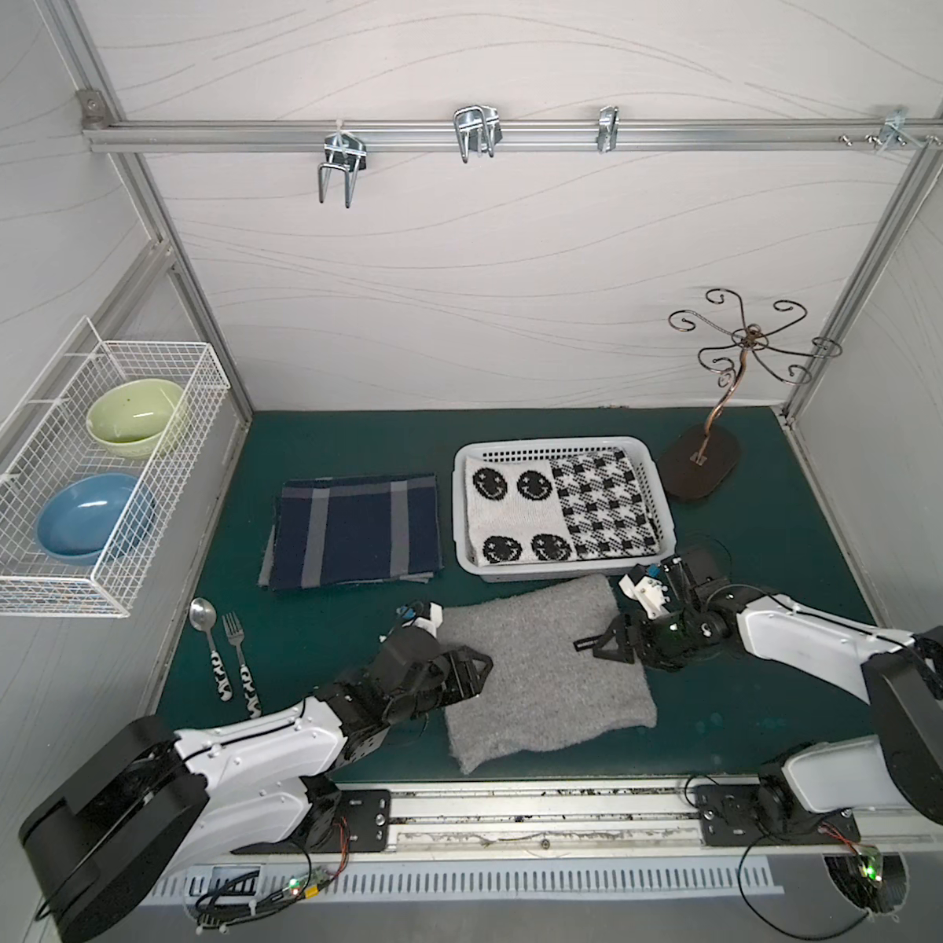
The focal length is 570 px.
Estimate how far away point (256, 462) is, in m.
1.17
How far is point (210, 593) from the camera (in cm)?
95.6
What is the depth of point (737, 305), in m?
0.95
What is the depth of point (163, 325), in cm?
96.8
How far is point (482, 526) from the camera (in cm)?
92.8
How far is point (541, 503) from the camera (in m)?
0.98
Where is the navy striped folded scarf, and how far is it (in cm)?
(324, 530), 101.3 cm
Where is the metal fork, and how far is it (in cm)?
(233, 630), 91.9 cm
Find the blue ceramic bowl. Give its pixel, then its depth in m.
(87, 519), 0.669 m
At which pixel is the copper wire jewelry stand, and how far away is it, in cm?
(698, 462), 112.4 cm
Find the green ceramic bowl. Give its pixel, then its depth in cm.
(130, 418), 74.6 cm
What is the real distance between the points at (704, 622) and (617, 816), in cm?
30.8
